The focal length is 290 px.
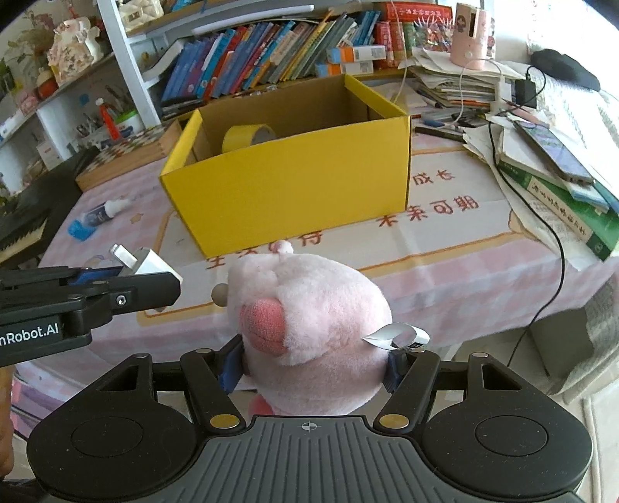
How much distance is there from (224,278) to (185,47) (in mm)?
691

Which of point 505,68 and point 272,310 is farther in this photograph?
point 505,68

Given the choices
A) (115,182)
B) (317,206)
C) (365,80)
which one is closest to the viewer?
(317,206)

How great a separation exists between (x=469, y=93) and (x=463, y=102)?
0.108 ft

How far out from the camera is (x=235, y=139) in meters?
0.337

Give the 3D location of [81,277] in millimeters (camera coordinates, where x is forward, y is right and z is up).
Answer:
(128, -132, -6)

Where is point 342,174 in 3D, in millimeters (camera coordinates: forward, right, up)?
(269, 30, 90)

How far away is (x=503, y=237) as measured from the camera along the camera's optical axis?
274mm

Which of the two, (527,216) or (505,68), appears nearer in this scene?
(527,216)

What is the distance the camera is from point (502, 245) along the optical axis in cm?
26.8

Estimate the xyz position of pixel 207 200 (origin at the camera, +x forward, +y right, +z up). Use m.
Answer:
(0.261, -0.100, 0.064)

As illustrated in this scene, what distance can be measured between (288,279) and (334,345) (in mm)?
29

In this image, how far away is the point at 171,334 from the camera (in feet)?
0.870

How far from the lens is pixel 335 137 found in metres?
0.236

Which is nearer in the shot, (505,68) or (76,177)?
(505,68)

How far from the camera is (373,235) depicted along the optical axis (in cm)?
30.5

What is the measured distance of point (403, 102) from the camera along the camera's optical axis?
541mm

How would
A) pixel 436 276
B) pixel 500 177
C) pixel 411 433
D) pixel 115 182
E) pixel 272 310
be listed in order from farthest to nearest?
1. pixel 115 182
2. pixel 500 177
3. pixel 436 276
4. pixel 272 310
5. pixel 411 433

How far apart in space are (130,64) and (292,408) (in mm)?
801

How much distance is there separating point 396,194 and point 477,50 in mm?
512

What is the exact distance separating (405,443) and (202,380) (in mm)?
54

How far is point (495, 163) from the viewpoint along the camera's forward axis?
340 mm

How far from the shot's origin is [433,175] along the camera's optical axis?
361 millimetres
